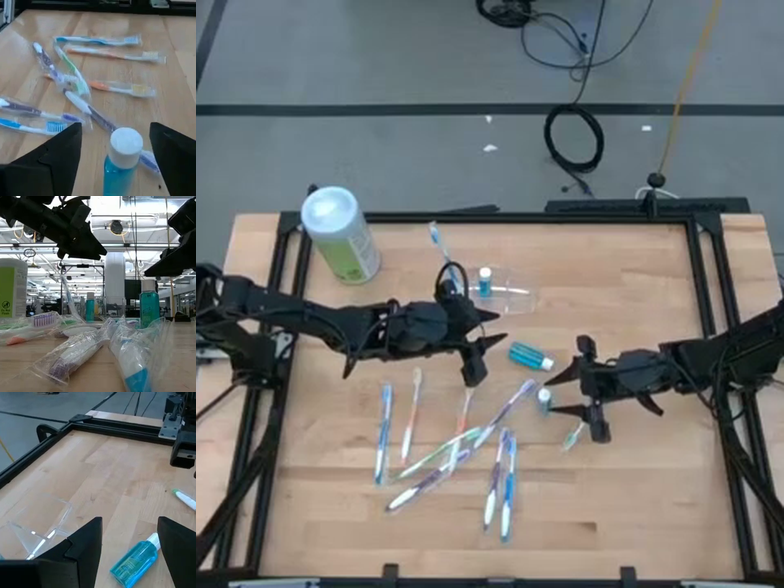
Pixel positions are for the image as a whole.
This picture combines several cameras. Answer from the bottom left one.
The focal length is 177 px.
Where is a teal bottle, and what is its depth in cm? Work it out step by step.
Position in the image: (134, 559)
Edge pixels: (130, 549), (148, 568)
Apparent size = sqrt((148 - 130)^2 + (568 - 549)^2) = 26 px
Actual size ≈ 3.5 cm
Distance = focal length * actual size / apparent size = 177 * 3.5 / 26 = 23.8 cm
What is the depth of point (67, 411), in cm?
289.8
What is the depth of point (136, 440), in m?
0.52
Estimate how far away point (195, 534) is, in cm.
8.0
